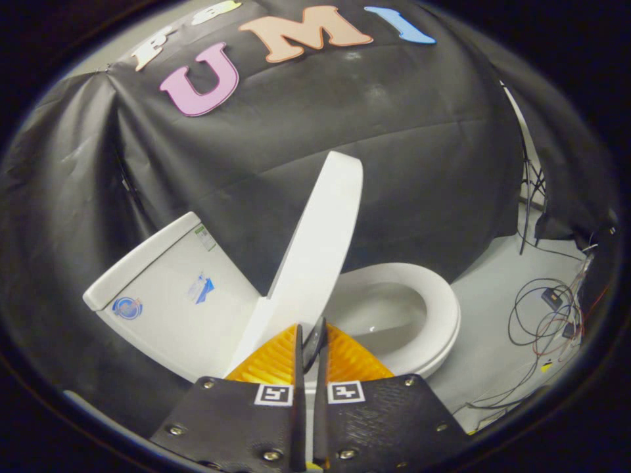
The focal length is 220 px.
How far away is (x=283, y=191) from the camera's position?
2.174 feet

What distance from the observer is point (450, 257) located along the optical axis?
2.271ft

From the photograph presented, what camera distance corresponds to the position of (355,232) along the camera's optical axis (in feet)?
2.288

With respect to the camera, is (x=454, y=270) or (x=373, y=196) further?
(x=454, y=270)

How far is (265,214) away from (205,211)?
0.802 ft

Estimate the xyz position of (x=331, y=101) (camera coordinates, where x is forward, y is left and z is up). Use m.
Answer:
(0.510, -0.050, 0.452)

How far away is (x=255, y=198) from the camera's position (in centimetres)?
68.5

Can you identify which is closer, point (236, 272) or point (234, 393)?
point (234, 393)

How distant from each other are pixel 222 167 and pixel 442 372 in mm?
988

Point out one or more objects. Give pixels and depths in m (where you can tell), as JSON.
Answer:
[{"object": "thin stand leg", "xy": [526, 225]}, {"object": "flat tank cover", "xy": [140, 259], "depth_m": 0.277}]

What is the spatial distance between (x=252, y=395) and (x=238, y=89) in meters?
0.795

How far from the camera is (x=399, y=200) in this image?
62.5 centimetres

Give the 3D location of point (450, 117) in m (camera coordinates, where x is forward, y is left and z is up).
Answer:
(0.464, -0.416, 0.423)

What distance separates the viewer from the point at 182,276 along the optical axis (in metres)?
0.362

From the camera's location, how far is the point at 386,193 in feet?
2.038

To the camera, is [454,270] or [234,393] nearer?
[234,393]

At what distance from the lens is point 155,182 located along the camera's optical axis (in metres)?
0.586

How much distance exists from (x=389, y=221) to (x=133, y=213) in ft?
2.837
